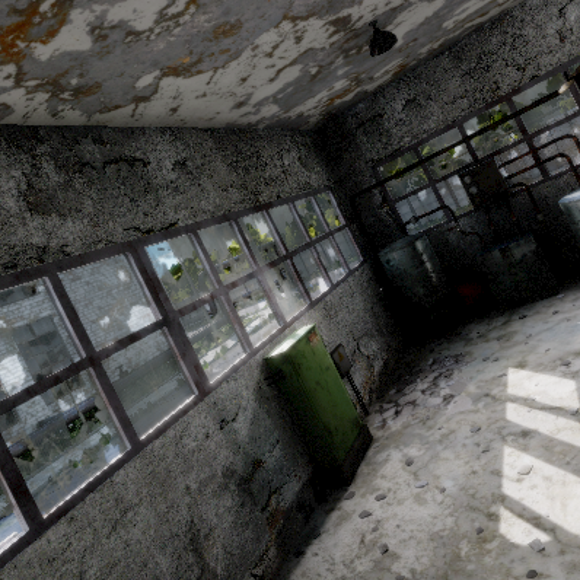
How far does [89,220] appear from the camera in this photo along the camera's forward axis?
6.09 m

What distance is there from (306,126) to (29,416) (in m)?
24.4

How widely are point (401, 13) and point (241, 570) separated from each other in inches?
360

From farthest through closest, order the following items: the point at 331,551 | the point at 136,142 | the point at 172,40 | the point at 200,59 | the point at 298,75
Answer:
the point at 298,75 > the point at 136,142 > the point at 331,551 > the point at 200,59 > the point at 172,40

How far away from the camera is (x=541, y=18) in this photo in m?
11.0

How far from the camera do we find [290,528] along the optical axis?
287 inches

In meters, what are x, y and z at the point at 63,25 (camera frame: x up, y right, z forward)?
(2.57, -2.20, 4.27)

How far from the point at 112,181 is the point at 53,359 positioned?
101ft

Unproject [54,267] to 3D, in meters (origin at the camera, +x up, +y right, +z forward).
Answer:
(0.29, -2.82, 5.51)

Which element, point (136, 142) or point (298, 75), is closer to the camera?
point (136, 142)

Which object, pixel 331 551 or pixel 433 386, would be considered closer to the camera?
pixel 331 551

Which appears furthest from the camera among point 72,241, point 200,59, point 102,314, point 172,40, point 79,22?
point 102,314

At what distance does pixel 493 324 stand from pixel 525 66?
21.4ft

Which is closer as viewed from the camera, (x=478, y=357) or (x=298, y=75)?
(x=298, y=75)

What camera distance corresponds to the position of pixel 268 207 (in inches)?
400

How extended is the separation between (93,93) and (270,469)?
5927mm

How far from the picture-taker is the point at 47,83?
5.09m

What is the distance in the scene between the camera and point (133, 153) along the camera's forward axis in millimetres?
7181

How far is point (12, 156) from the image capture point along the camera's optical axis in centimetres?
546

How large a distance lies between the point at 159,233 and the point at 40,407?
84.8 ft

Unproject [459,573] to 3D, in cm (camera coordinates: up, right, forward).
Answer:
(-307, 184, 540)

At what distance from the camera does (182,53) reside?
5839mm

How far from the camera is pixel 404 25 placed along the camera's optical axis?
8.74 m
